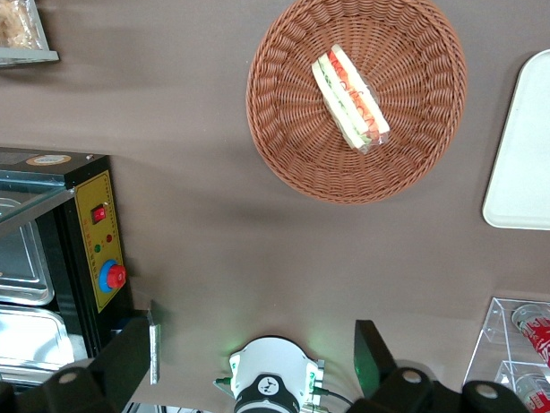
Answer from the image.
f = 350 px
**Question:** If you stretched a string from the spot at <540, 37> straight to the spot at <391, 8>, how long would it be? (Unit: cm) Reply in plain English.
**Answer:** Best guess: 21.1cm.

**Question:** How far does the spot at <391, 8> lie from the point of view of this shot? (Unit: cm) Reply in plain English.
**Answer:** The spot at <391, 8> sits about 43.8cm away.

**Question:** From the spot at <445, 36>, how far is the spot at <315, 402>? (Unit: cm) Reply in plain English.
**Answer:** It's about 73.3cm.

